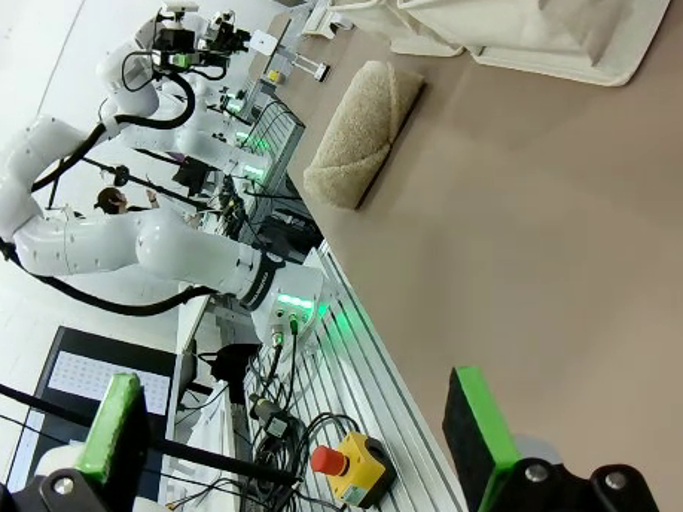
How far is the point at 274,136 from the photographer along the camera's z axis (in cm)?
245.8

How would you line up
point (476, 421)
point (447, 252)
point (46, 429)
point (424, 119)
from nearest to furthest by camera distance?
point (476, 421) → point (447, 252) → point (424, 119) → point (46, 429)

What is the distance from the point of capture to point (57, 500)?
0.084 meters

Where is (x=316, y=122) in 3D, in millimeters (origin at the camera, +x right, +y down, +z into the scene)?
(-53, -289, 1156)

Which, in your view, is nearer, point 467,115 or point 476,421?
point 476,421

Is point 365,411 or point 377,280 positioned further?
point 365,411

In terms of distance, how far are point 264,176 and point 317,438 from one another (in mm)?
1476

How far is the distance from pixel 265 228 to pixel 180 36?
4.131 ft

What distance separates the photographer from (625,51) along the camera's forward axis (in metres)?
0.372

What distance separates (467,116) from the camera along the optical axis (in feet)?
1.926

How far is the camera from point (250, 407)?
1213mm

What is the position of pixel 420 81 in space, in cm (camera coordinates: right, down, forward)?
(11.0, -23.7, 71.0)

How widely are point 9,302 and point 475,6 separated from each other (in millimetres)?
3836

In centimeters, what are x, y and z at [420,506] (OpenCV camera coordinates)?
(10.1, 31.0, 62.0)

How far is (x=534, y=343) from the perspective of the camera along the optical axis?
1.244ft

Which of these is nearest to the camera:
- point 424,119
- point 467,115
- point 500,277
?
point 500,277

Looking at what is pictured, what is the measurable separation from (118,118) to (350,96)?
59.3 cm

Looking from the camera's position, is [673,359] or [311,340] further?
[311,340]

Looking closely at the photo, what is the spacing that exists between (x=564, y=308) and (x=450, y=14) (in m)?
0.299

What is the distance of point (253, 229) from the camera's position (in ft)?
7.253

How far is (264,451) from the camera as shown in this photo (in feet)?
3.372

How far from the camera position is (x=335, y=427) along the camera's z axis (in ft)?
2.838

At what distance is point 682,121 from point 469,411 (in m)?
0.315
